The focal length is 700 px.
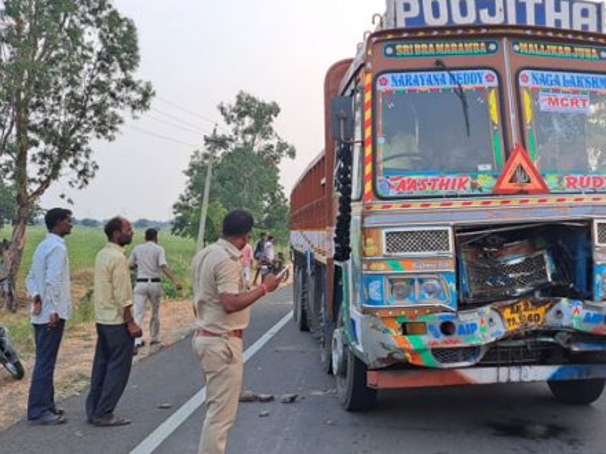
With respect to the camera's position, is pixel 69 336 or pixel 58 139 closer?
pixel 69 336

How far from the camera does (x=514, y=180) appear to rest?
545 centimetres

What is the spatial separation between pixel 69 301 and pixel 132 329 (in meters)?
0.69

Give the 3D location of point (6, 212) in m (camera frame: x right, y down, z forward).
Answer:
(-18.74, -0.91, 43.44)

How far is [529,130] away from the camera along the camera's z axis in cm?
560

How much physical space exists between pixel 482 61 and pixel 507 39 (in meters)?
0.29

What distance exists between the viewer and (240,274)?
174 inches

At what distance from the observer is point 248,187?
44115 mm

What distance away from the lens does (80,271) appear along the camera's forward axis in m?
28.6

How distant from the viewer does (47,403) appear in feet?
20.3

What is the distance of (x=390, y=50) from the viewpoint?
5615 millimetres

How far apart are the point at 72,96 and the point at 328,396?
41.7 ft

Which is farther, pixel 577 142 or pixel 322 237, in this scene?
pixel 322 237

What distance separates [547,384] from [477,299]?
8.81ft

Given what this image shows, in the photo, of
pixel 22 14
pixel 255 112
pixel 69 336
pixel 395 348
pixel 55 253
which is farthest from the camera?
pixel 255 112

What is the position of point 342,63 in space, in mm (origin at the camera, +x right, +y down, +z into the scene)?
(432, -1805, 7813)

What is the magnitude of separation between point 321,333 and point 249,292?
4741mm

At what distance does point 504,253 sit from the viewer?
5.63 m

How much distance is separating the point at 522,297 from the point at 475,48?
1993mm

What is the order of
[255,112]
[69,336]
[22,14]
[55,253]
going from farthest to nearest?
[255,112]
[22,14]
[69,336]
[55,253]

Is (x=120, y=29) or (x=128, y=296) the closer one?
(x=128, y=296)

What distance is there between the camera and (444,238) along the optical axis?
5.22 m

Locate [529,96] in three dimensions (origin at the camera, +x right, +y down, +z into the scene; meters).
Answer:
(1.78, -1.02, 5.64)
